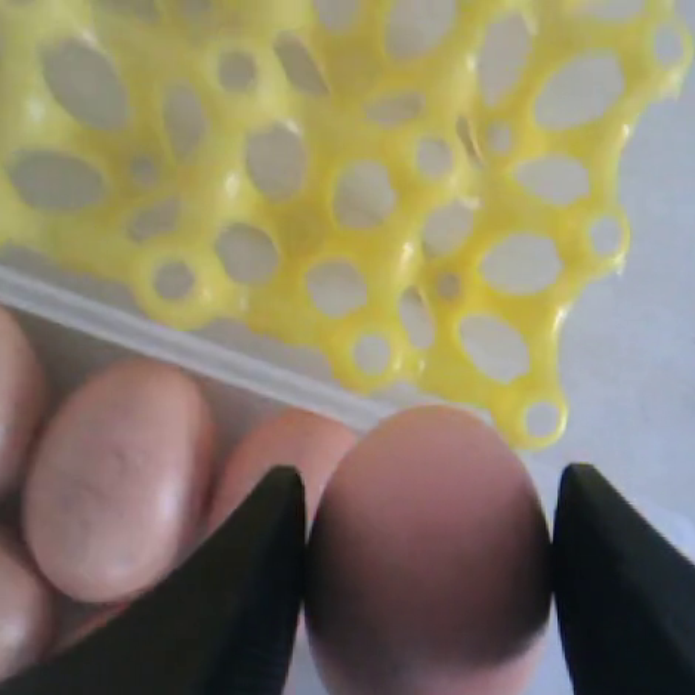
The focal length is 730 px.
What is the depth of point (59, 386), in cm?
19.3
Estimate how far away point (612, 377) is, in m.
0.246
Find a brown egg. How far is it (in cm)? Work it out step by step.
Pixel: (429, 558)
Endpoints: (308, 558), (547, 558)
Size in pixels = 547 - 308 = 239 px
Real size ~ 3.6 cm
Depth = focal length * real size / size in pixels = 730 * 3.6 / 239 = 11.0 cm
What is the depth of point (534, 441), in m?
0.201
